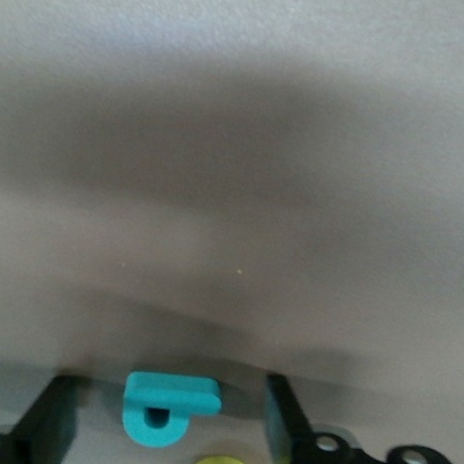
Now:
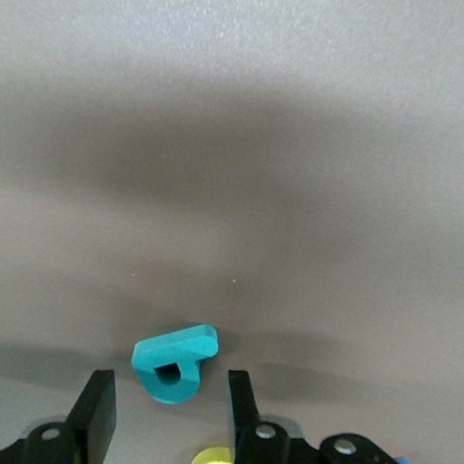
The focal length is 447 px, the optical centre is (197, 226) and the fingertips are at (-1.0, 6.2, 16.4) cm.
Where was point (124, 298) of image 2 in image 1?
[113, 304]
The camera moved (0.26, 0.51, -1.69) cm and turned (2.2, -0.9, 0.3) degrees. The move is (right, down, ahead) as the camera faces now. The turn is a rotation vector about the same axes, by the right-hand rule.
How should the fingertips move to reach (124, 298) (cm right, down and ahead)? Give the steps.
Same point in image 1: (113, 304)
Lens distortion: small
With the camera's turn undone = (113, 304) rotated by (-2.2, 0.9, -0.3) degrees = (120, 322)
Parallax in y = 322 - 298 = 24 px
Pixels from centre = 322 - 226 = 96 px
Depth = (focal length * move down - pixels from centre * move ahead) / parallax = (447 * 0.51 - 96 * (-1.69)) / 24 = (227.97 - (-162.24)) / 24 = 390.21 / 24 = 16.3 cm
Right of the camera = (x - centre x) * depth / focal length = (124 - 197) * 16.3 / 447 = -2.7 cm
Down from the camera = (y - centre y) * depth / focal length = (298 - 226) * 16.3 / 447 = 2.6 cm
From the fingertips = (right, down, depth) - fingertips = (-2.7, 2.6, 16.3) - (-1.0, 6.2, 16.4) = (-1.7, -3.6, -0.1) cm
Between the fingers? no
